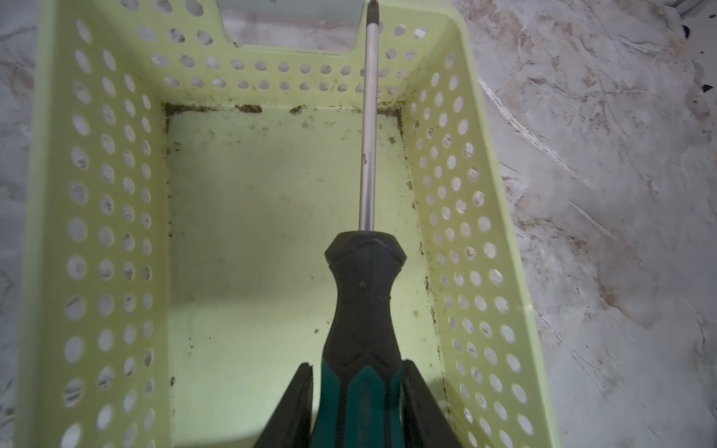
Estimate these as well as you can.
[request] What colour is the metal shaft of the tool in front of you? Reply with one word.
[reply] Silver
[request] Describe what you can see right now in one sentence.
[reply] A screwdriver with a black and teal handle is held in a gripper over a dirty, pale yellow-green plastic basket with holes in its sides, on a marble-patterned surface.
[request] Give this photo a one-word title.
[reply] Screwdriver
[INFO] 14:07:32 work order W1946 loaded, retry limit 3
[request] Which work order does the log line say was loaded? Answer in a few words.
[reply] Work order W1946
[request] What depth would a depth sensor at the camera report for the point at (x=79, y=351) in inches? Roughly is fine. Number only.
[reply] 4
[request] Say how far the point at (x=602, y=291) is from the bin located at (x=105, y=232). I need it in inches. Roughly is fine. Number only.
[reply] 16
